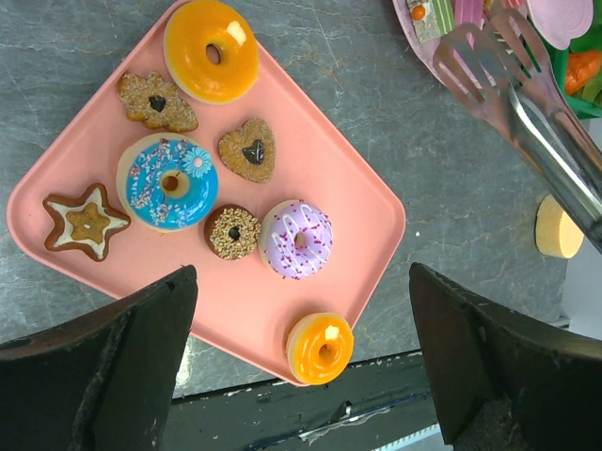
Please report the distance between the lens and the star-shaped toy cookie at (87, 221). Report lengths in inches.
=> 9.3 inches
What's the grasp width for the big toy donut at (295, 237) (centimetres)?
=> 6.7 centimetres
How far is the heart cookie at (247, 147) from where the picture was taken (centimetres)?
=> 29.7 centimetres
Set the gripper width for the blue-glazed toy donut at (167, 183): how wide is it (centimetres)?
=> 6.6 centimetres
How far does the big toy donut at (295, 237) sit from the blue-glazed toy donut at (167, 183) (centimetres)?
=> 11.6 centimetres
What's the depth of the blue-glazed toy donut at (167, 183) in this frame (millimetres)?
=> 264 millimetres
